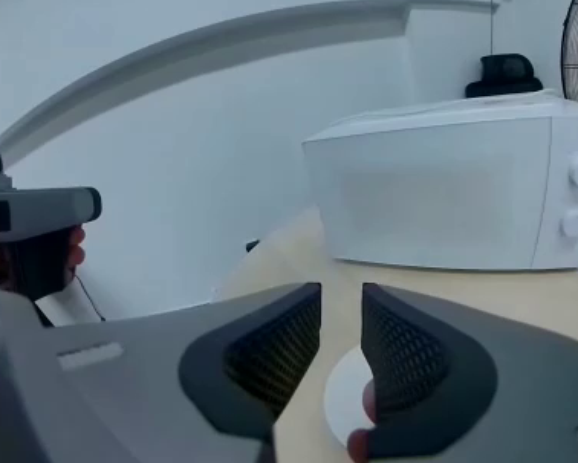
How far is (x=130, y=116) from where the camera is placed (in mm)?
1009

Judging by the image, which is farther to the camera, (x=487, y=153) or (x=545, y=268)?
(x=545, y=268)

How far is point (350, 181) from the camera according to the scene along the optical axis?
0.341 meters

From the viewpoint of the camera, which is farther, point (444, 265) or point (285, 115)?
point (285, 115)

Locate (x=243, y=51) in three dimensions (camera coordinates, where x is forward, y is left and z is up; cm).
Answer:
(88.2, 25.3, 81.2)

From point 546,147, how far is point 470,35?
1.270 m

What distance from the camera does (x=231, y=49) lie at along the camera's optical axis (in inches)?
34.54

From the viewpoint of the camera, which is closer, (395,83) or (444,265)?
(444,265)

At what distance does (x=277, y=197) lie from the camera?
4.053ft

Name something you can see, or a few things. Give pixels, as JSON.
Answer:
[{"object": "plate", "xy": [340, 396]}]

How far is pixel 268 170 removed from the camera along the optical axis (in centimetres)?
116.2

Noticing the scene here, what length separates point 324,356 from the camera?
321 mm

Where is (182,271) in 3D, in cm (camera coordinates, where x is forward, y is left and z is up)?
(143.5, 64.5, -25.4)

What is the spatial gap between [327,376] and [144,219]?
1.317 metres

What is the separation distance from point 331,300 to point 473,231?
258 millimetres

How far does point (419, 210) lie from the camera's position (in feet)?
0.990

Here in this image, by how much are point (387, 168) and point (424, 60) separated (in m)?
1.047

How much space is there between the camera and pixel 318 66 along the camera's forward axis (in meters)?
0.918
